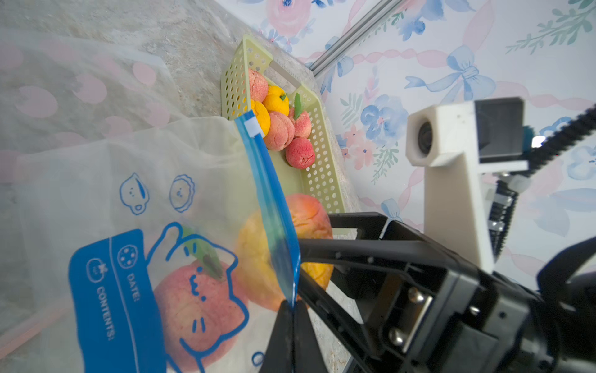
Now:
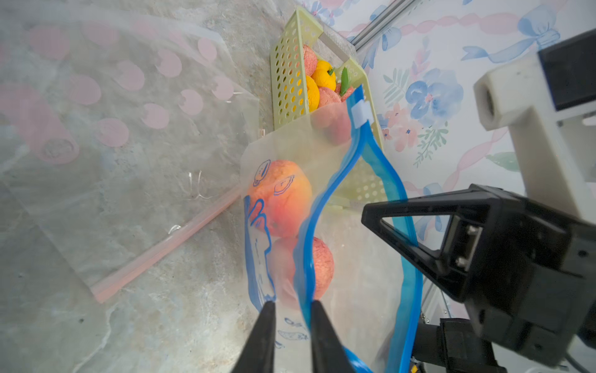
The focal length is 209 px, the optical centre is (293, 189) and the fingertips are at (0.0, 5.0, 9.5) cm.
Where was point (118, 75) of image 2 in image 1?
[21, 102]
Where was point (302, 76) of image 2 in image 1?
[247, 103]
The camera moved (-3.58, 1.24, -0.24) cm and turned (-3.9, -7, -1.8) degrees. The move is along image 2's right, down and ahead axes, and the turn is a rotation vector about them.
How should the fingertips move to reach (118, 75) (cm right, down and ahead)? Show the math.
Match in image 1: (21, 102)
Lens distortion: small
Without the rotation = (21, 102) rotated by (3.9, 7, 1.8) degrees = (77, 90)
Shift in x = 77 - 118 = -41 px
Pixels from centre = 77 - 293 = -216 px
Depth = (focal length · move right - pixels from centre · move ahead) / shift = (209 · (-3.58) - (-216) · (-0.24)) / (-41) = (-748.22 - 51.84) / (-41) = -800.06 / (-41) = 19.5 cm
Right of the camera ≈ -16.4 cm
Down from the camera ≈ -9.9 cm
From the fingertips = (right, down, depth) - fingertips = (-16.4, -9.9, 19.5) - (0.0, 5.0, 9.5) = (-16.4, -14.9, 10.0) cm
Would closing now pinch that exact spot? no
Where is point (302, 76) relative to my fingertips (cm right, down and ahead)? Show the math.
Match in image 1: (247, 103)
Lens distortion: small
Without the rotation = (247, 103) rotated by (3.9, 7, 1.8) degrees = (275, 87)
Shift in x = 275 - 302 = -27 px
Pixels from centre = 275 - 293 = -18 px
Depth = (focal length · move right - pixels from centre · move ahead) / shift = (209 · (-3.58) - (-18) · (-0.24)) / (-27) = (-748.22 - 4.32) / (-27) = -752.54 / (-27) = 27.9 cm
Right of the camera ≈ 1.1 cm
Down from the camera ≈ -14.1 cm
From the fingertips = (right, down, depth) - fingertips = (1.1, -14.1, 27.9) - (0.0, 5.0, 9.5) = (1.1, -19.1, 18.4) cm
Would closing now pinch that exact spot? no
